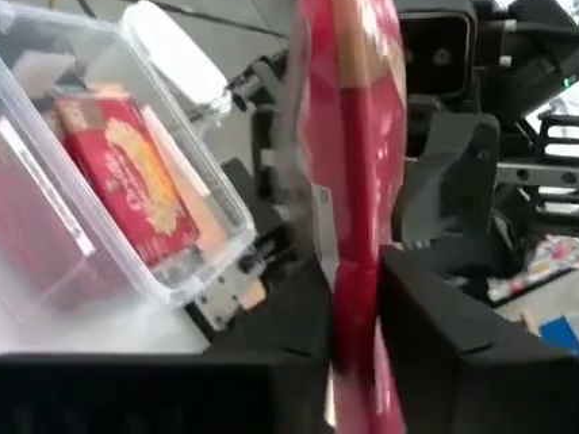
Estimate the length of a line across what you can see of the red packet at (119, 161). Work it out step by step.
Physical size ≈ 16.0 cm
Edges: (84, 92), (168, 258)
Apparent size = √((168 - 84)² + (258 - 92)²) = 186 px
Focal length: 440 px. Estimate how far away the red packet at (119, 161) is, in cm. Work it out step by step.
Distance from the camera = focal length · physical size / apparent size = 440 · 16.0 / 186 = 37.8 cm
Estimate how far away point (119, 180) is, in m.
0.368
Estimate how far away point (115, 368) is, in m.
0.035
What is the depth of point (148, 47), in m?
1.342
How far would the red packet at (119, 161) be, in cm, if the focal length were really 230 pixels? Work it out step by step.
Distance from the camera = focal length · physical size / apparent size = 230 · 16.0 / 186 = 19.8 cm
